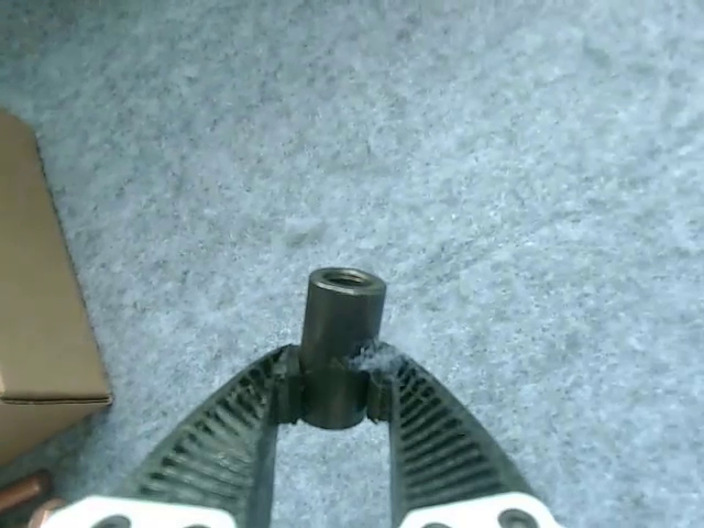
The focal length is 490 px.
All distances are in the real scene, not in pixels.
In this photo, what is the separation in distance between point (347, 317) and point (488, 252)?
0.273 feet

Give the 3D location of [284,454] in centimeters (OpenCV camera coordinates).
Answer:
(-2.8, 6.6, 17.4)

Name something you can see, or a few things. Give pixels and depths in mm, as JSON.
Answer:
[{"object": "upright dark sleeve", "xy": [342, 319], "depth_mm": 107}, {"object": "box", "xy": [45, 319], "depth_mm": 185}]

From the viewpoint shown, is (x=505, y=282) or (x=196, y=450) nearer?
(x=196, y=450)

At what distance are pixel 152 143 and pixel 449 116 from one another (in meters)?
0.132

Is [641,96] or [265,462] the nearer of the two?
[265,462]

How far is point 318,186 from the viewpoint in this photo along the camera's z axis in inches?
7.74

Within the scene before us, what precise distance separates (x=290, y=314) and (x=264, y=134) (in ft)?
0.257

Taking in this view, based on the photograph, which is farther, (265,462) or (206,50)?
(206,50)

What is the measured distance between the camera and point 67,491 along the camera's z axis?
0.193m

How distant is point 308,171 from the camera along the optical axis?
20.0cm

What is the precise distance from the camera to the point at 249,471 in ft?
0.278

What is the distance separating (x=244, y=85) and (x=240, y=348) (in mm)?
115

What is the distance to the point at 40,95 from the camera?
0.822ft

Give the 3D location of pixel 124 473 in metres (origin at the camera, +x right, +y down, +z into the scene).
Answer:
(-0.091, 0.079, 0.189)

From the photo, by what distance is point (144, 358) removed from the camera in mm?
198

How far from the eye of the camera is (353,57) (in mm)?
207

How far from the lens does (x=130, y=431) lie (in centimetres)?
19.2
